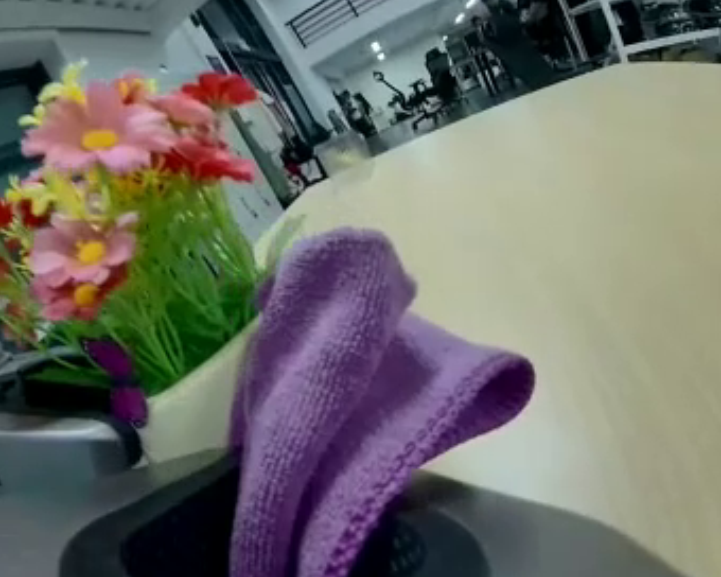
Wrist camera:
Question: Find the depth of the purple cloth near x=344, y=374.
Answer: Estimated at 0.08 meters.

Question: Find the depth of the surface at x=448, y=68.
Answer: Estimated at 4.93 meters.

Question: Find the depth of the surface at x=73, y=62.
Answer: Estimated at 1.45 meters.

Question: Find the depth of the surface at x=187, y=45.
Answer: Estimated at 2.82 meters.

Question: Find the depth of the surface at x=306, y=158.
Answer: Estimated at 3.90 meters.

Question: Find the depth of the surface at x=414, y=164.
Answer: Estimated at 0.65 meters.

